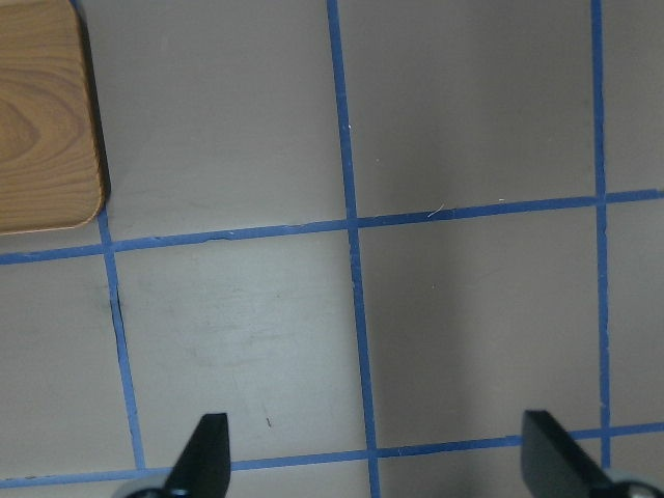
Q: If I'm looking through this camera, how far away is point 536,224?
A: 46.5 cm
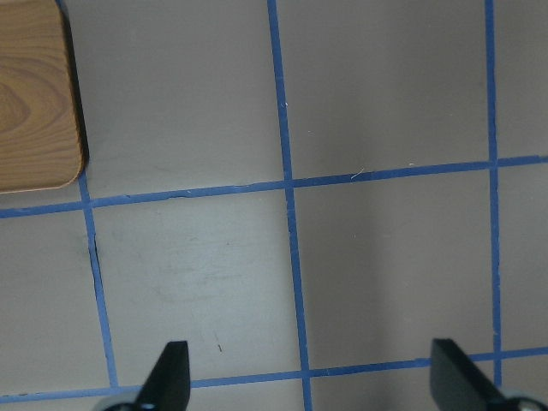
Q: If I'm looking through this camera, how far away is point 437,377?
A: 14.0 cm
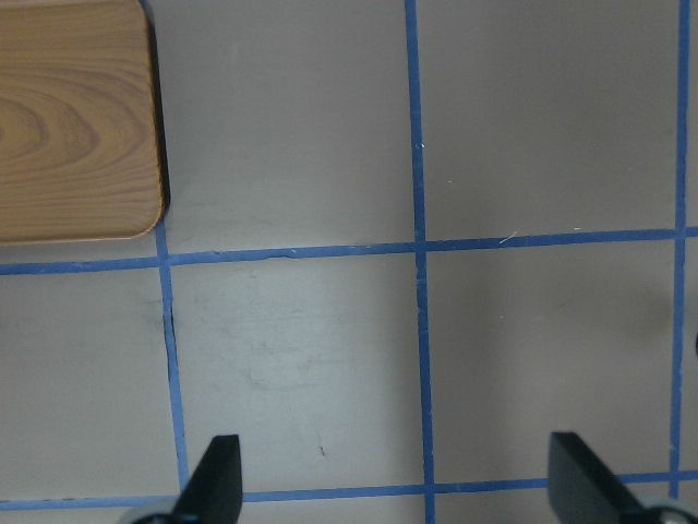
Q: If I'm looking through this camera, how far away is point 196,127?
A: 45.9 cm
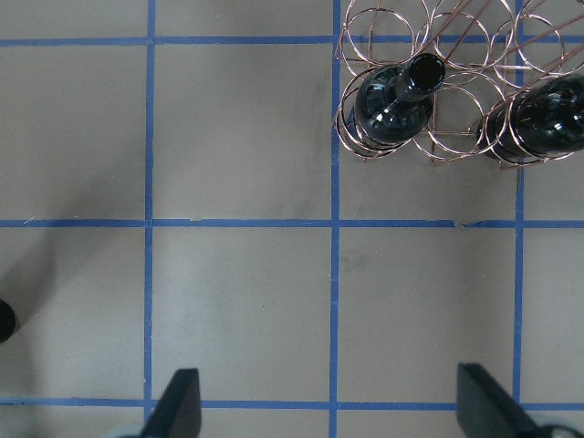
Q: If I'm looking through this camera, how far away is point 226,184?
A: 55.0 cm
